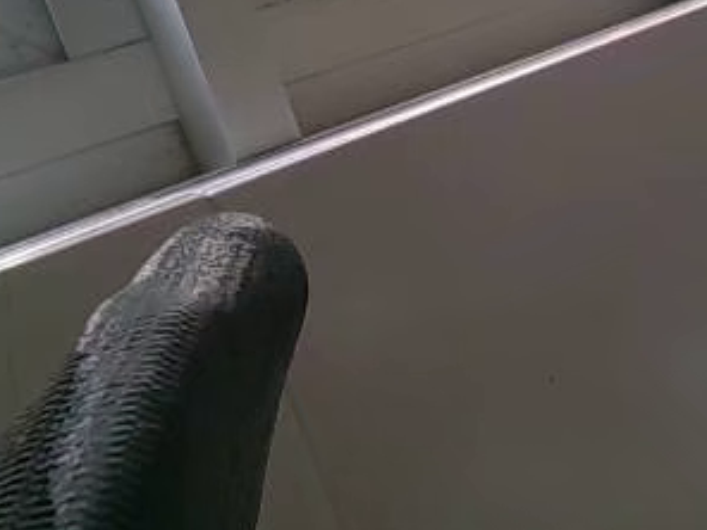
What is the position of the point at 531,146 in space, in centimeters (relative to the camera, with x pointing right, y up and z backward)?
(4.0, 2.7, -21.6)

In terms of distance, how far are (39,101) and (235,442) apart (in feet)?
0.603

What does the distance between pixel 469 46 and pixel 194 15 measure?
0.303ft

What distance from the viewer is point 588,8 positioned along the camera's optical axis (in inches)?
12.49

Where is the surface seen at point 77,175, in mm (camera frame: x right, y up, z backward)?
(-68, 23, -252)

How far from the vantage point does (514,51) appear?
0.995ft

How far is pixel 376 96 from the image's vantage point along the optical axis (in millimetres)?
282

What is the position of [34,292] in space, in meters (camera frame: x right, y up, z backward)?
(-0.053, -0.004, -0.176)

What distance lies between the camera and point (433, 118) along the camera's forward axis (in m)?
0.205

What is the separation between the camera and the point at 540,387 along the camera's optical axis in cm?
21.8

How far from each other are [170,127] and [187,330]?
18.8 centimetres

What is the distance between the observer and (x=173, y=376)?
75mm

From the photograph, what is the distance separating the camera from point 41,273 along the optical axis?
17.5cm

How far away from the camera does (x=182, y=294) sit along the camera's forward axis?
0.278 ft

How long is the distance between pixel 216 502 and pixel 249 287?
2.0 centimetres

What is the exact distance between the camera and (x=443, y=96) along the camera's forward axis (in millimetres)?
238

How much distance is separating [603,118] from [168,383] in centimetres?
17.2
